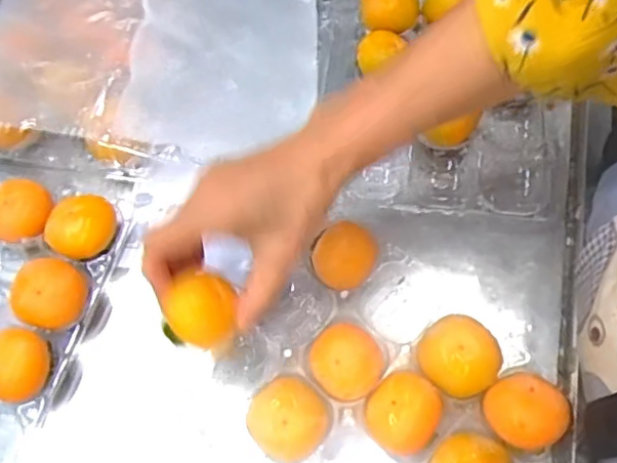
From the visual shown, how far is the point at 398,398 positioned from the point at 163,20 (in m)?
0.338

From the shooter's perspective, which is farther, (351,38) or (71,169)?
(351,38)

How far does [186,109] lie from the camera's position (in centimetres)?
45.5

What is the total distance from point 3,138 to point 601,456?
1.532ft

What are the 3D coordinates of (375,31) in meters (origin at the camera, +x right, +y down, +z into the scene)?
(0.055, -0.165, 0.488)

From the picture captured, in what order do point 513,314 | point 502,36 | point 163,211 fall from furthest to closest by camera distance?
point 163,211 > point 513,314 > point 502,36

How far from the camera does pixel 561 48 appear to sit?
31.1 cm

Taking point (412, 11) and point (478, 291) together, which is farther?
point (412, 11)

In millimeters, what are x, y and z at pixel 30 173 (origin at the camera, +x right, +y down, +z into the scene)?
(-220, -46, 468)

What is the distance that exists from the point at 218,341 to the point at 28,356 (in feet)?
0.465

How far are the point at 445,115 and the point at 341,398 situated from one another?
189 mm

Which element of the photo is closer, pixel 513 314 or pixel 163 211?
pixel 513 314

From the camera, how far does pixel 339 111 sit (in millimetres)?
336

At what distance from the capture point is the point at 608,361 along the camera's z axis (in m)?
0.325

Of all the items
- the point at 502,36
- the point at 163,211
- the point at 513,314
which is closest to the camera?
the point at 502,36

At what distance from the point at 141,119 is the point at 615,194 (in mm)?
327

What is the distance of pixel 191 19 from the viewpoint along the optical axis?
48.2cm

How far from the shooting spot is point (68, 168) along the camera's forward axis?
0.466 metres

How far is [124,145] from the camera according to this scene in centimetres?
43.2

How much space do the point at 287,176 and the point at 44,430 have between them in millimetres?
251

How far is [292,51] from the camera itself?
49.9cm

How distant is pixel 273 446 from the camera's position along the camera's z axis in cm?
36.6

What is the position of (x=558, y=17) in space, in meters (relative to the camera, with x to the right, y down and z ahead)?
(0.130, -0.111, 0.309)
